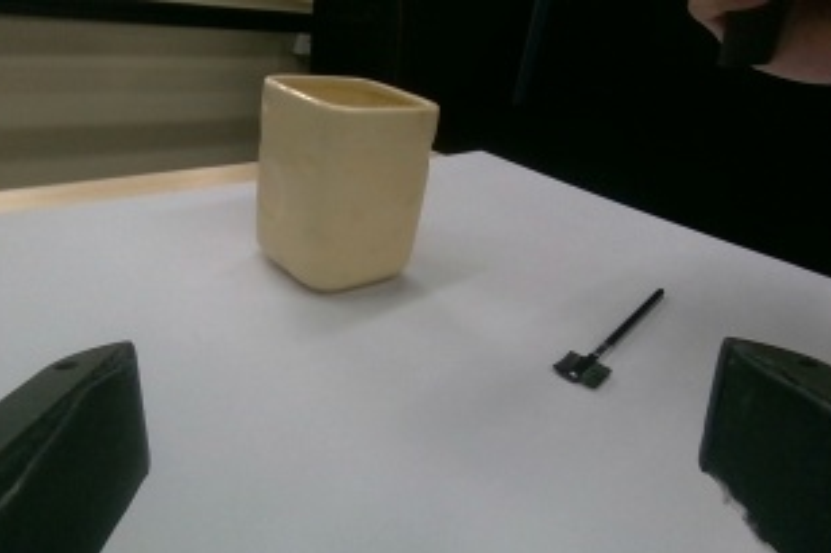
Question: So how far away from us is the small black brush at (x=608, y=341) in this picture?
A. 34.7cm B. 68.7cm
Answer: A.

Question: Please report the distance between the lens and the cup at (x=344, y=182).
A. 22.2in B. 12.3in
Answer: B.

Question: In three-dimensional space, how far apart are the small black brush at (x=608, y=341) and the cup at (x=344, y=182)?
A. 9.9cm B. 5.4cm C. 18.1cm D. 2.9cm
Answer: C.

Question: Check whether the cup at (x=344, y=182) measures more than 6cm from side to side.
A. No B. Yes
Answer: B.

